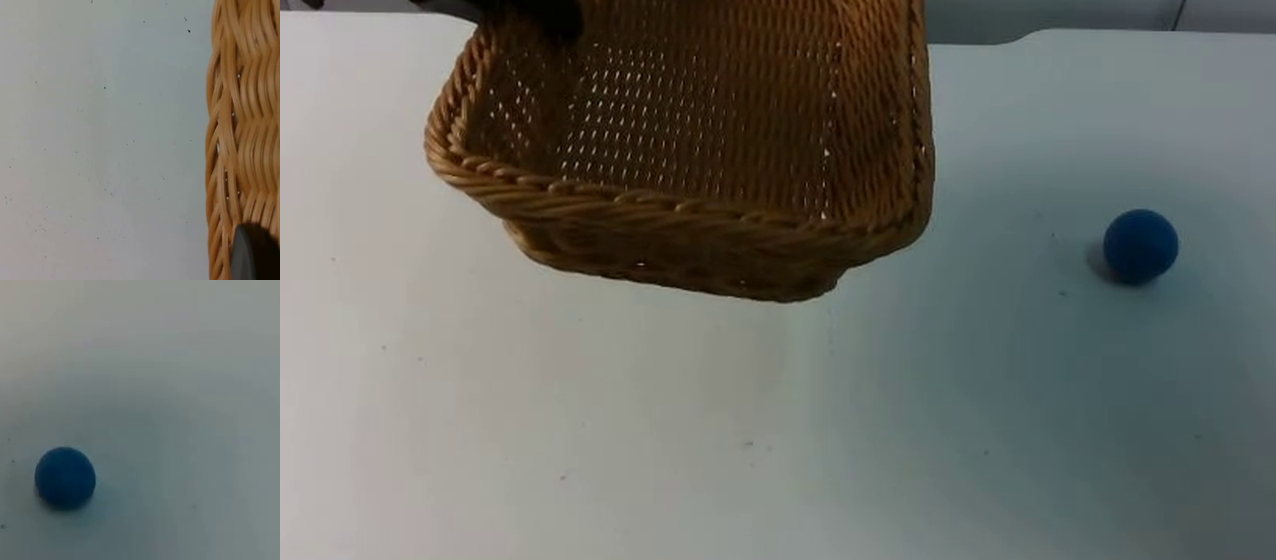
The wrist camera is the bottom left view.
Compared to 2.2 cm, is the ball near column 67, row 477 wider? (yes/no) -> Yes.
